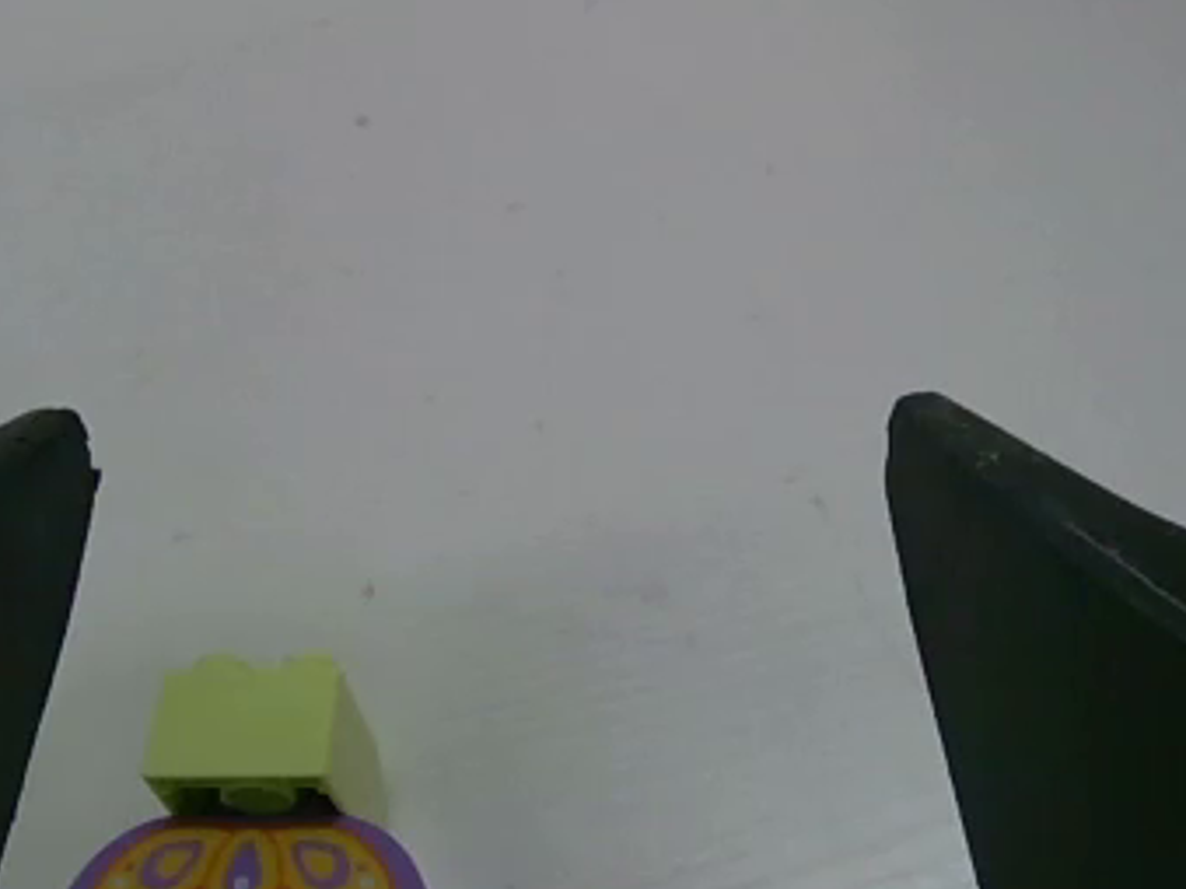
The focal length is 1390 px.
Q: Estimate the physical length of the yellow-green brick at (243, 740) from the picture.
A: It comes to about 3.7 cm.
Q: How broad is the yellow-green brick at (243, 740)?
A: roughly 2.3 cm
